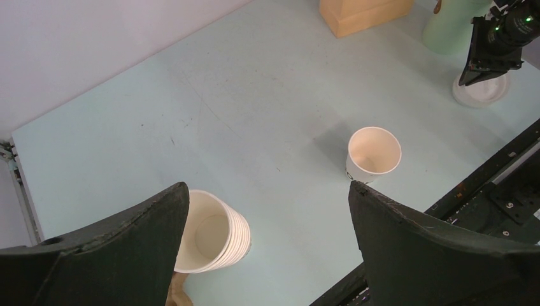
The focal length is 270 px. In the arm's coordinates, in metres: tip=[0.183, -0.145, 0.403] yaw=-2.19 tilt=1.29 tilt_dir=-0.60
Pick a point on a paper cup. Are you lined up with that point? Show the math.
Paper cup: pixel (374, 156)
Where the gripper would land, going straight down: (287, 248)
Offset right in the image ~ 0.179 m
Offset up in the image ~ 0.169 m
Image right, in the arm's axes = (cos(yaw), sin(yaw)) = (cos(-2.19), sin(-2.19)) = (-0.580, -0.814)
Image up, in the arm's axes = (-sin(yaw), cos(yaw)) = (0.814, -0.580)
Move = offset right * image right + offset up * image up = 0.179 * (-0.580, -0.814) + 0.169 * (0.814, -0.580) = (0.034, -0.244) m
Target = tip + move = (0.183, -0.145) + (0.034, -0.244) = (0.217, -0.389) m
Length of the move = sqrt(0.034**2 + (-0.244)**2) = 0.246 m
Lined up (within 0.02 m)? 0.246 >= 0.02, so no
